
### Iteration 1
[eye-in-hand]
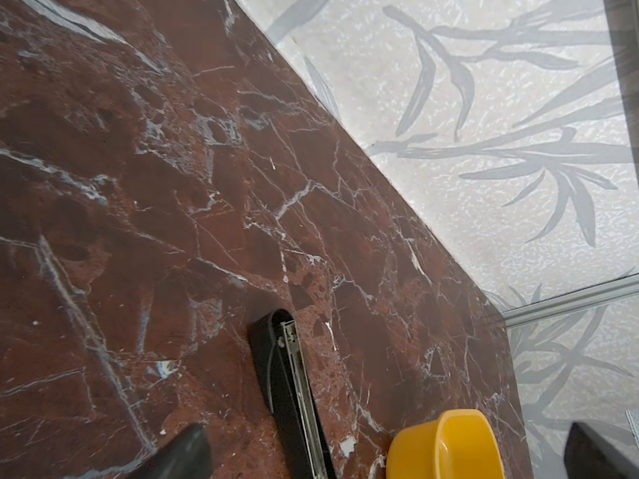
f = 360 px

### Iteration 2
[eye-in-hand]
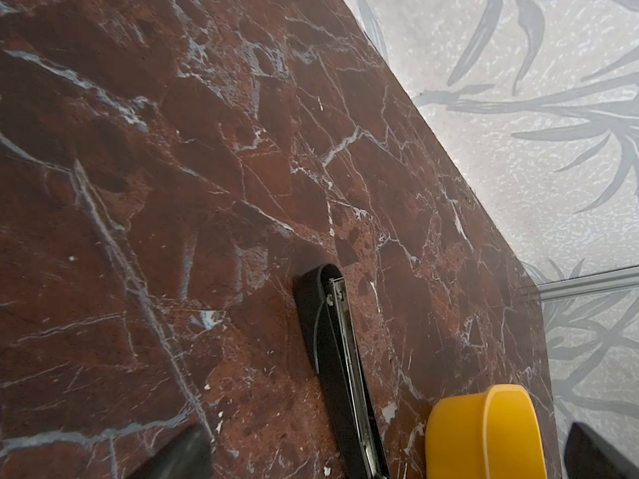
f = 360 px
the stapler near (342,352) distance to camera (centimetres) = 23
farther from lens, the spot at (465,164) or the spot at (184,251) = spot at (465,164)
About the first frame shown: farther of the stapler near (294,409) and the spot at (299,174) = spot at (299,174)
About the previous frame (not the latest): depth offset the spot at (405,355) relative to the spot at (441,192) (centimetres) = -18
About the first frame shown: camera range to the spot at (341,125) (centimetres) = 55
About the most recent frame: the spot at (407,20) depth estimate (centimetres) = 44
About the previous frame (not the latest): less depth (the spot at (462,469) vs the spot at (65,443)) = spot at (65,443)
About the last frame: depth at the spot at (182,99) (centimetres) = 23
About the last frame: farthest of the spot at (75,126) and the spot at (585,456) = spot at (75,126)
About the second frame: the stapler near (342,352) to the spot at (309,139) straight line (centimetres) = 16
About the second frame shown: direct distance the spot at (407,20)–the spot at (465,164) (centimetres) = 25
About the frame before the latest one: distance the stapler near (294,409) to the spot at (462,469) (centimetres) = 28
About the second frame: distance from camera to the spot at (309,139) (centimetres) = 30
